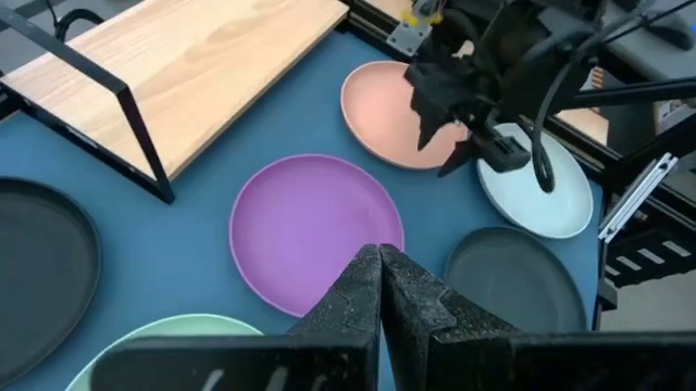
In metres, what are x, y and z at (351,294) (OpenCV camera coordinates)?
(0.000, 0.019, 0.070)

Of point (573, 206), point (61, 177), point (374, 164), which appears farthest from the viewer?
point (573, 206)

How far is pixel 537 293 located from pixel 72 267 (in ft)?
1.689

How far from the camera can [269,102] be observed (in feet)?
1.575

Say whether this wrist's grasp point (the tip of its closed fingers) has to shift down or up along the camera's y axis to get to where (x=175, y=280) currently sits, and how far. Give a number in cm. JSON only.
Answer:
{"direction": "down", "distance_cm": 6.3}

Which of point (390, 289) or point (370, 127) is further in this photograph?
point (370, 127)

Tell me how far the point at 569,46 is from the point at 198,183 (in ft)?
1.250

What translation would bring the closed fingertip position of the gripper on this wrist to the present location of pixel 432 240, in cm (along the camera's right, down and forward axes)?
(9.3, 3.4, 33.9)

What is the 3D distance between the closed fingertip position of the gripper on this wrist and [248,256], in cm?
28.7

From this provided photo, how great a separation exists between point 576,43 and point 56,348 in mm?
480

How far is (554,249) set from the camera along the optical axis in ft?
1.624

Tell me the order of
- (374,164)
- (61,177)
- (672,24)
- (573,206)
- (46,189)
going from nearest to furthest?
(46,189)
(61,177)
(374,164)
(573,206)
(672,24)

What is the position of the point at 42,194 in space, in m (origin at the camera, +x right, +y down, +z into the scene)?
(-0.298, -0.004, 0.336)

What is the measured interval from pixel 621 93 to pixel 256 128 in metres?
0.499

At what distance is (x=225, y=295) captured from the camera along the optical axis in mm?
355

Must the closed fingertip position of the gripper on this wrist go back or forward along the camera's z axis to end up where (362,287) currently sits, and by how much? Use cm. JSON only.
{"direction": "back", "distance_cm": 3.6}

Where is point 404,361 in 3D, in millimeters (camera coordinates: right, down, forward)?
(12, 35, 76)

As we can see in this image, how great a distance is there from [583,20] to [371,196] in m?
0.268

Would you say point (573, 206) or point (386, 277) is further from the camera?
point (573, 206)

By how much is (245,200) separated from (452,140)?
1.002 ft

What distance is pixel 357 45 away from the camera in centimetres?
58.0

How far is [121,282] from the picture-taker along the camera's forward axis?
1.102ft

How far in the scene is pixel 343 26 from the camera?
587 millimetres

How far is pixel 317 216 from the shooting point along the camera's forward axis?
418mm

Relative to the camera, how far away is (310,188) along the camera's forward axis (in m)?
0.430

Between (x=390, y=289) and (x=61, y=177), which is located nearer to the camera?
(x=390, y=289)

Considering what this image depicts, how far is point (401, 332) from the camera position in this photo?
77mm
